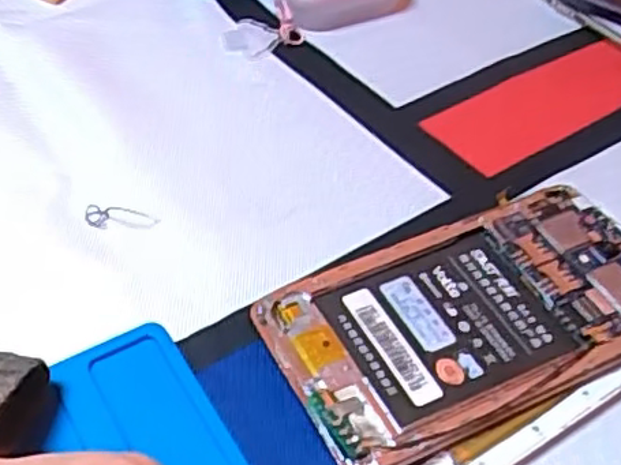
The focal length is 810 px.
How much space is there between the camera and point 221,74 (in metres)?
0.384

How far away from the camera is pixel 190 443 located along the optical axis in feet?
0.839

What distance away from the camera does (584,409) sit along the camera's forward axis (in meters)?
0.276

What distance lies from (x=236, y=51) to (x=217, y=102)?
4.2 cm

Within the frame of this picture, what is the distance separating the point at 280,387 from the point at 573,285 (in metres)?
0.110

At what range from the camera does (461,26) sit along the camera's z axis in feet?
1.366

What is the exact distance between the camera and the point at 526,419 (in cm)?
26.8

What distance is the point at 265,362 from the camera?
27.4cm

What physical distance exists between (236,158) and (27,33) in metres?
0.143

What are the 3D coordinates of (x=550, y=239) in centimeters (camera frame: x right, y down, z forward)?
(8.7, 0.2, 30.7)

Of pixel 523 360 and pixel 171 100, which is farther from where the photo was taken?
pixel 171 100

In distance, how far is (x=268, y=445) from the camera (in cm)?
26.2

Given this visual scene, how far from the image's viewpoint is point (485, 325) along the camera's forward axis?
0.284 metres

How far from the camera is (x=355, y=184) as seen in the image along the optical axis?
0.338 m

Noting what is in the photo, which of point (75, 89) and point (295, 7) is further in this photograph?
point (295, 7)

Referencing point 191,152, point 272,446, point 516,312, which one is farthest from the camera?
point 191,152

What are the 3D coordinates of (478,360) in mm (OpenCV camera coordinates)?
(55, 42, 276)

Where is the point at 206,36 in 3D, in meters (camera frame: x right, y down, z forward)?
(-0.052, -0.100, 0.403)

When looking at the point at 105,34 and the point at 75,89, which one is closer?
the point at 75,89

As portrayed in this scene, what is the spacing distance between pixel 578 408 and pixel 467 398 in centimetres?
3.8

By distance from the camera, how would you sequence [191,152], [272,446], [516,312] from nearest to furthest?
[272,446] → [516,312] → [191,152]

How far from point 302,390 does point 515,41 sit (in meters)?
0.234

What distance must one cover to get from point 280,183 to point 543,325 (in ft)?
0.380
